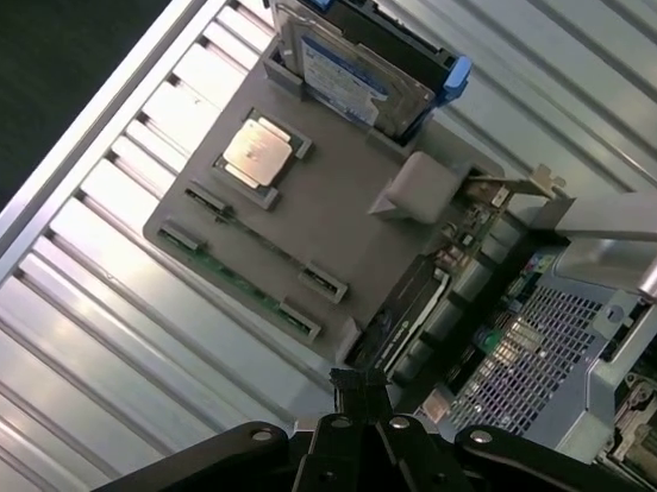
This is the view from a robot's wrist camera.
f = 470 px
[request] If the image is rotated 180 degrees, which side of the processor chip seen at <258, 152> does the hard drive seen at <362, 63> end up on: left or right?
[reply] left
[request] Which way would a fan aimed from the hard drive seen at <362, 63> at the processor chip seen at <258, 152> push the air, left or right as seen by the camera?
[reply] left
